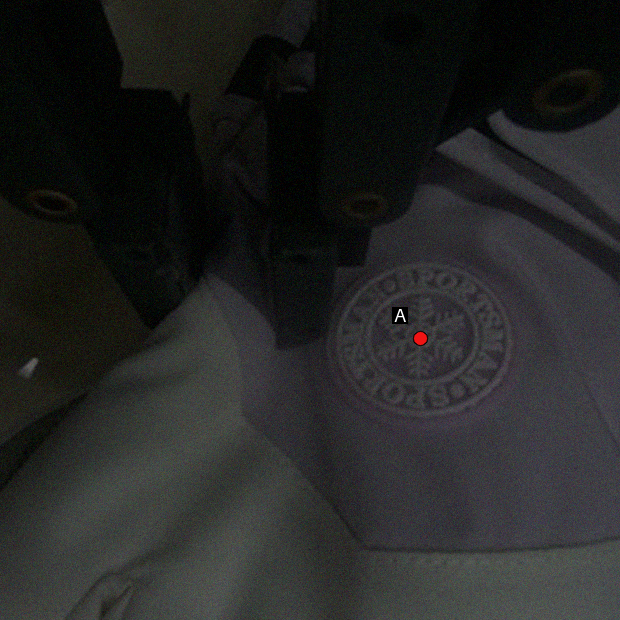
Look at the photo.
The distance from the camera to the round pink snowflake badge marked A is 3.6 inches.
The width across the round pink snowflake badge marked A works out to 1.1 inches.
